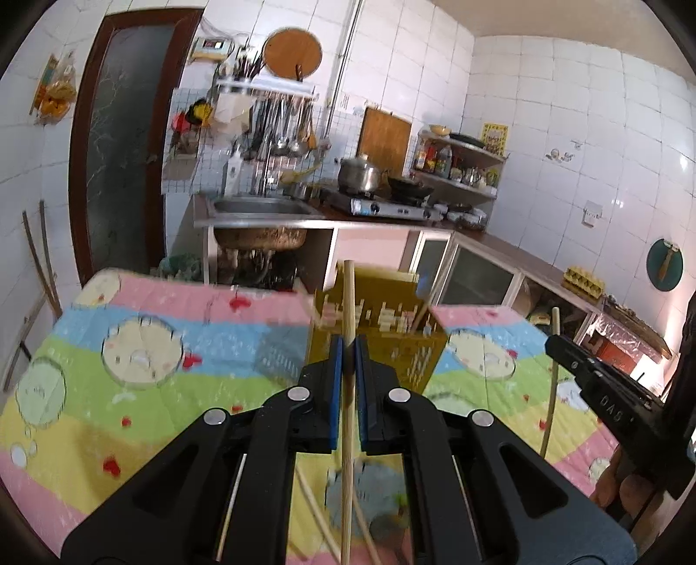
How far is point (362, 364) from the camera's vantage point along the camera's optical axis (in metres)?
0.101

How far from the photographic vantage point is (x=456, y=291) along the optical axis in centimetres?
173.5

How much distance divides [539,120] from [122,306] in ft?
8.324

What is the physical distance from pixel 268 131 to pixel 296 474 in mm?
1487

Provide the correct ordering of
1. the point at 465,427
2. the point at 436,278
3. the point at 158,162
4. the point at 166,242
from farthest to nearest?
the point at 436,278 > the point at 166,242 > the point at 158,162 > the point at 465,427

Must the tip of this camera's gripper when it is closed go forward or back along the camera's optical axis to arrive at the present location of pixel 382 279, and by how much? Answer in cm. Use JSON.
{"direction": "forward", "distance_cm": 19.3}

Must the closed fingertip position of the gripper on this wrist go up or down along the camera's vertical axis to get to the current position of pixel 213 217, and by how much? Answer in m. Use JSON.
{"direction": "up", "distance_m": 0.265}

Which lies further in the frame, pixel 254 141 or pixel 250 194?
pixel 250 194

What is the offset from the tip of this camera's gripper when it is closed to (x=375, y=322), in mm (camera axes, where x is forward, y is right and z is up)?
(217, 36, -25)

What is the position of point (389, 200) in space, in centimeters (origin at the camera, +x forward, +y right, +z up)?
(157.2, 25.1, 46.4)

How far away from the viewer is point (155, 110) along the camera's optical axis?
0.927 meters

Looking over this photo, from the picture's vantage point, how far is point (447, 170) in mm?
1907

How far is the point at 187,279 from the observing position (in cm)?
113.9

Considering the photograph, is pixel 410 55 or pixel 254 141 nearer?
pixel 254 141

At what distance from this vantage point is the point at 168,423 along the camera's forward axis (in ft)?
0.717

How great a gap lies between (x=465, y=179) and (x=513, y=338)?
1.688 meters

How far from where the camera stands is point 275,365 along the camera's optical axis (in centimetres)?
35.1

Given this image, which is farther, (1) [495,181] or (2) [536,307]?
(1) [495,181]

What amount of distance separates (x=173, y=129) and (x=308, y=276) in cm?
111.8

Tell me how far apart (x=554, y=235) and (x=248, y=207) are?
2008 mm

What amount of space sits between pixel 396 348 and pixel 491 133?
235.4 cm

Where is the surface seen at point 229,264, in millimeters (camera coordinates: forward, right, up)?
(1537, -730, 78)

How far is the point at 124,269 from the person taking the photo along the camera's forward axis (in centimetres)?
119.8

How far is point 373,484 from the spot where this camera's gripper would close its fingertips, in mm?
205

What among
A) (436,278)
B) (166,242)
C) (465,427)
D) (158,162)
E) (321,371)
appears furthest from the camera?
(436,278)

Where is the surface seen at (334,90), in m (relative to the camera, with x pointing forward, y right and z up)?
(1.385, -0.086, 1.160)

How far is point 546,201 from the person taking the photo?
5.083 feet
